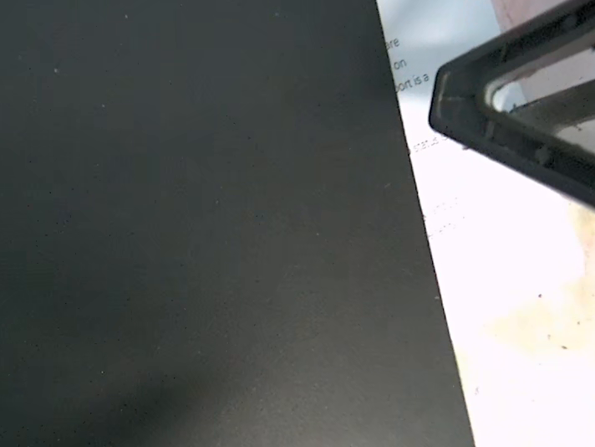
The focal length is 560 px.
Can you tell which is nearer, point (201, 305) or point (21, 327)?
point (21, 327)

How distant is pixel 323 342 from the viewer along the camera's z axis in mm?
161

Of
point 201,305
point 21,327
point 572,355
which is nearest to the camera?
point 21,327

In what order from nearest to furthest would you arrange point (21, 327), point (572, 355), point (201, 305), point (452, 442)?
point (21, 327)
point (201, 305)
point (452, 442)
point (572, 355)

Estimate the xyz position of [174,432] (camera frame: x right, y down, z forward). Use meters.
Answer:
(-0.033, 0.052, 0.139)

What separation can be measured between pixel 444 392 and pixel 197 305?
8.3 cm

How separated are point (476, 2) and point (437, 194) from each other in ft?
0.208

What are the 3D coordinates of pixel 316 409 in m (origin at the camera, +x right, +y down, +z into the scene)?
(0.005, 0.051, 0.157)

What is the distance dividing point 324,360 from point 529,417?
0.250 ft

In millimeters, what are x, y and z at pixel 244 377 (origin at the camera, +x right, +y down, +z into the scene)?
(-15, 40, 150)

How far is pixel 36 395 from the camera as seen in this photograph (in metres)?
0.127

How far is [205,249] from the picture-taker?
15.1 cm

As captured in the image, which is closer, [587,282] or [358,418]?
[358,418]

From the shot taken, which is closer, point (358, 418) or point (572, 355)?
point (358, 418)

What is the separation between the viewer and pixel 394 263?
0.175 metres

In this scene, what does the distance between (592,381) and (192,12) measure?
17.1cm

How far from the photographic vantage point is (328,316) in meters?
0.163

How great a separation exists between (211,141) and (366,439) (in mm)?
91

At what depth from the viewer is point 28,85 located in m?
0.138

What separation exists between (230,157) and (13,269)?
6.4 cm

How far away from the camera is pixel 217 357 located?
14.7 centimetres

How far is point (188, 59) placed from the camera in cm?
15.7

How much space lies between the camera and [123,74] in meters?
0.149
